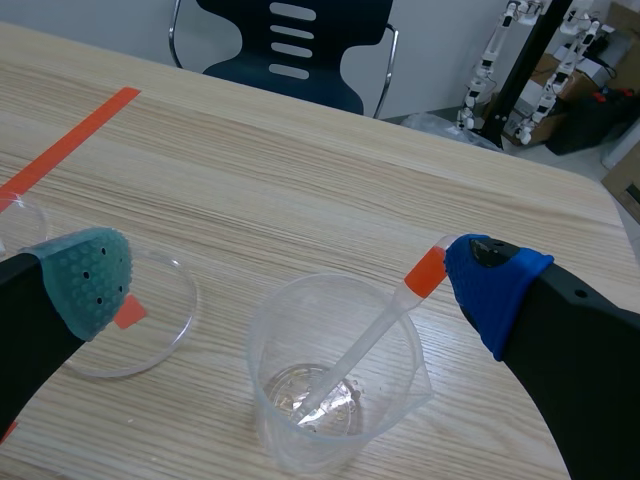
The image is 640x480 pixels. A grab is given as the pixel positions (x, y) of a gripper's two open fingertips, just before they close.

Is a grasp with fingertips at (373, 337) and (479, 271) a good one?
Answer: Yes

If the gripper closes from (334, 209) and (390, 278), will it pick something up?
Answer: No

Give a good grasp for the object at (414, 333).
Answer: [[357, 316], [460, 305]]

